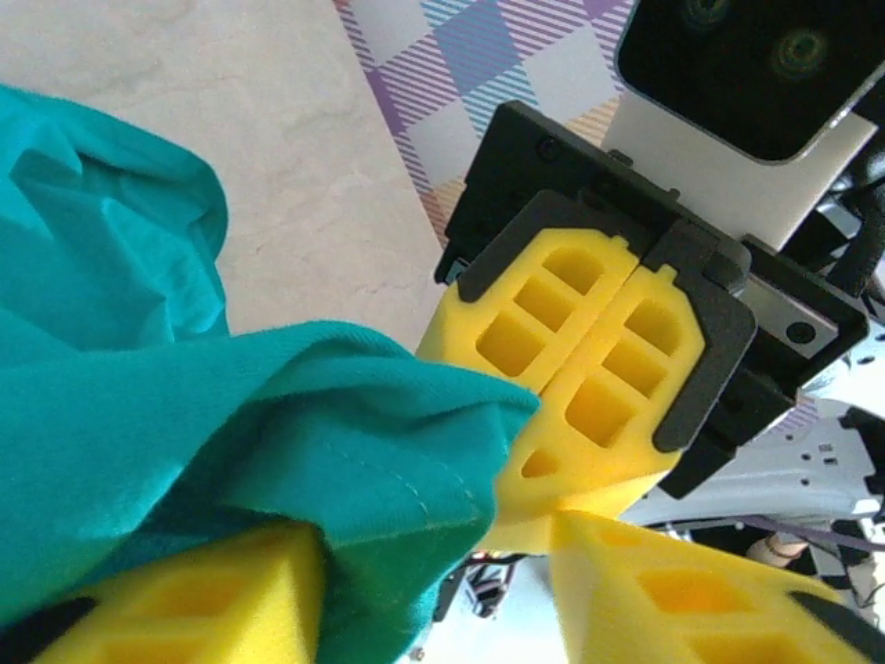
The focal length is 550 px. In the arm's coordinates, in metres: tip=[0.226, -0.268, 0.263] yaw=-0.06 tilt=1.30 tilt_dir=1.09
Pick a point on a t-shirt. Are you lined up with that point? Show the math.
T-shirt: pixel (166, 415)
Going straight down, the gripper lands at: (439, 539)
Error right in the picture ≈ -0.050 m
Error up in the picture ≈ 0.004 m
Picture right, in the arm's axes = (cos(yaw), sin(yaw)) = (cos(-0.06), sin(-0.06)) = (0.998, -0.060)
Picture up, in the arm's axes = (-sin(yaw), cos(yaw)) = (0.060, 0.998)
Move = error right * picture right + error up * picture up = -0.050 * (0.998, -0.060) + 0.004 * (0.060, 0.998) = (-0.050, 0.007) m
New position = tip + move = (0.226, -0.268) + (-0.050, 0.007) = (0.176, -0.261) m
Length of the move = sqrt((-0.050)^2 + 0.007^2) = 0.050 m
Lined up (within 0.02 m)? 0.050 >= 0.02, so no
